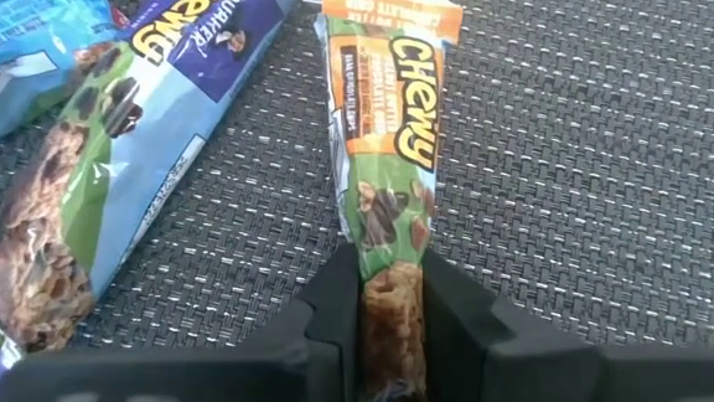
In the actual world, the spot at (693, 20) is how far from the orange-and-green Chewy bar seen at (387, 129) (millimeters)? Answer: About 107 millimeters
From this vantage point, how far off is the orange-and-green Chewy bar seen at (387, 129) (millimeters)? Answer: About 96 millimeters
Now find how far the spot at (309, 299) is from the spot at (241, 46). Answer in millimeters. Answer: About 63 millimeters
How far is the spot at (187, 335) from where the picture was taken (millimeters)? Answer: About 94 millimeters
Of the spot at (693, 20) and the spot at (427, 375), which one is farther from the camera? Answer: The spot at (693, 20)
